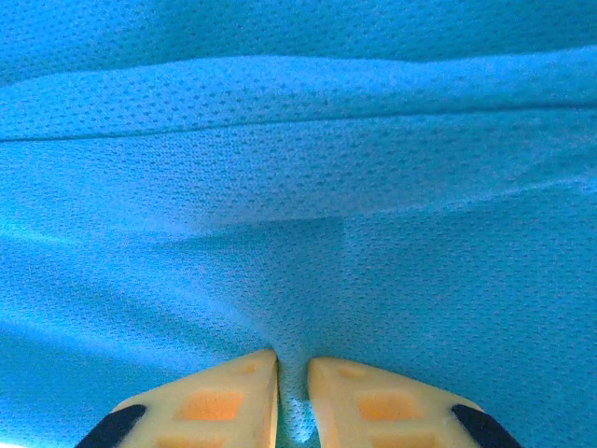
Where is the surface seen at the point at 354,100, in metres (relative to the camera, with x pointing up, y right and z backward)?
(0.021, 0.009, -0.060)

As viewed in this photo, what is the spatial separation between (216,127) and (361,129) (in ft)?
0.082

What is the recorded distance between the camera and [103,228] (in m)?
0.083

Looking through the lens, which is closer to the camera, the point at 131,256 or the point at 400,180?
the point at 400,180

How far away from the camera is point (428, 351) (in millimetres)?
78

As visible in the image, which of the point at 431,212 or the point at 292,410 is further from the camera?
the point at 292,410

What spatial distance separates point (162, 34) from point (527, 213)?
0.244 ft

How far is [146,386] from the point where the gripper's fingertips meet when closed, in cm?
4.3

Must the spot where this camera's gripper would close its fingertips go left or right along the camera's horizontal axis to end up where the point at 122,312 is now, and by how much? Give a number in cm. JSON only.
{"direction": "left", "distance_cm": 4.4}

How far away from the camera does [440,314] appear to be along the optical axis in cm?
7.6

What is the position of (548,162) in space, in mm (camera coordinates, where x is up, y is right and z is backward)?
(11, 41, -60)

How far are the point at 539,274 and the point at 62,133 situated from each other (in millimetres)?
96

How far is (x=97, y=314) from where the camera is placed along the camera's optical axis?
9.2 cm

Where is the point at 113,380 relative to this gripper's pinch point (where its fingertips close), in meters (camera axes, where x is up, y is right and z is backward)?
(-0.006, -0.052, -0.008)

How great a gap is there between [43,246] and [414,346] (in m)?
0.091

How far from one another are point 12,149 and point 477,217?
3.69 inches

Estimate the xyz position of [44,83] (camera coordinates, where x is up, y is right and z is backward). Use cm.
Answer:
(2.7, -4.8, -6.9)

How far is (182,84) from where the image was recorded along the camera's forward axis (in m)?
0.062

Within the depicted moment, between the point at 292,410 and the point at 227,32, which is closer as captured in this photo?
the point at 227,32

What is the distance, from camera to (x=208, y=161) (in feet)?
0.219

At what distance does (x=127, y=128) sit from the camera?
0.221 feet

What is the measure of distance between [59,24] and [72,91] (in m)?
0.013

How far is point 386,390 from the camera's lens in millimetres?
70

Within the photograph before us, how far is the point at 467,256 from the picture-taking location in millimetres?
72
